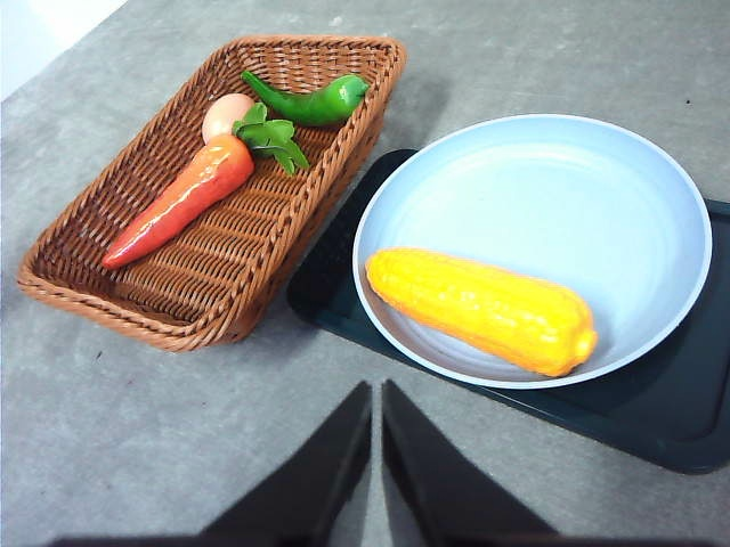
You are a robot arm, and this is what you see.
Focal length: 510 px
Sharing only one half of the picture, right or left, which half would mostly show the brown wicker basket at [199, 293]? left
Would it be accurate to say the orange-yellow corn is farther from the camera than the green chili pepper at [327, 105]? no
In a largest-first ranking, would it be wrong to place the brown wicker basket at [199, 293] ahead of the orange-yellow corn? no
If the orange-yellow corn were pushed toward the left edge of the photo, would it get horizontally farther from the carrot? no
To drag the orange-yellow corn away from the centre of the photo, which way should it be pulled, right or left? right
For which would a laser rangefinder at the camera measure a shorter light flight time: the orange-yellow corn or the carrot? the orange-yellow corn
